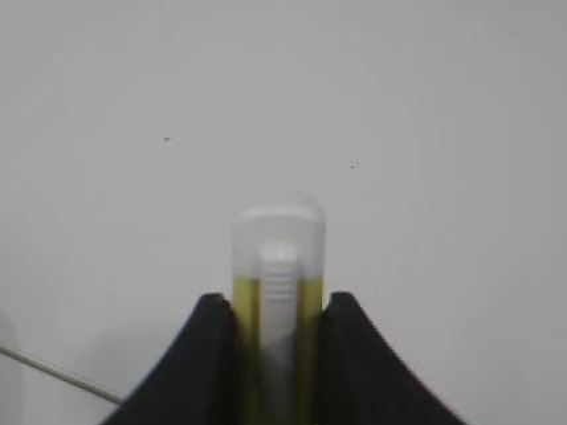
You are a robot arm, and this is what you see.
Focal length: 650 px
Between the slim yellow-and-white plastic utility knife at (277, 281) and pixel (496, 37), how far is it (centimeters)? 49.3 cm
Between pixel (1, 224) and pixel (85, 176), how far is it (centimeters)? 5.4 cm
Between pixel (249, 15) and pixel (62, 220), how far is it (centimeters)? 28.0 cm
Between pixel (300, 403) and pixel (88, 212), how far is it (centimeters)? 26.1 cm
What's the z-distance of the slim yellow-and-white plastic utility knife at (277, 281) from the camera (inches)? 4.4 in
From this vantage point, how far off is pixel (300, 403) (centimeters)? 11.6 cm
